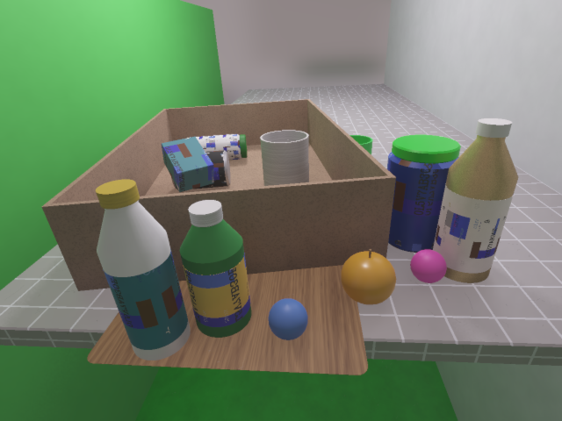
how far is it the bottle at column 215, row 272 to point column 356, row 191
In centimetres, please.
approx. 19.0 centimetres

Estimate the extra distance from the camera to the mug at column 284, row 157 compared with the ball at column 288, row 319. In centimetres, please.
approx. 25.8 centimetres

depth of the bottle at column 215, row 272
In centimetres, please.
approx. 30.0 centimetres

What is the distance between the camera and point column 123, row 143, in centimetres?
approx. 58.6 centimetres

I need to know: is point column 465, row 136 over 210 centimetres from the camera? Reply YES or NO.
NO

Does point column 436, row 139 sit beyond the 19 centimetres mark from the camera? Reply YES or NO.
YES

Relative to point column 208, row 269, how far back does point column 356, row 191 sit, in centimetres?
approx. 9.0 centimetres

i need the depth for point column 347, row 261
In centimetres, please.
approx. 36.6 centimetres

